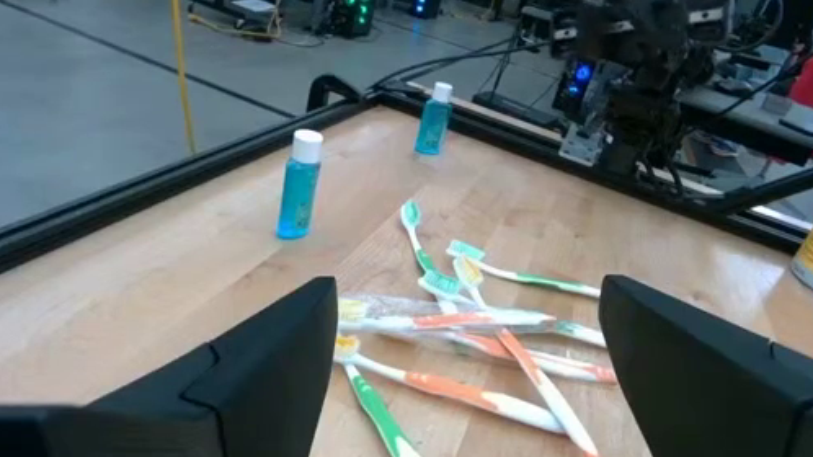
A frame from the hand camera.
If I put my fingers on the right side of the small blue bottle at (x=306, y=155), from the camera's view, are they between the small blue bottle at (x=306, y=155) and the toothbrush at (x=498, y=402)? Yes.
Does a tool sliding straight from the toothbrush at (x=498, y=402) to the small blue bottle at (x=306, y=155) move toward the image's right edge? No.
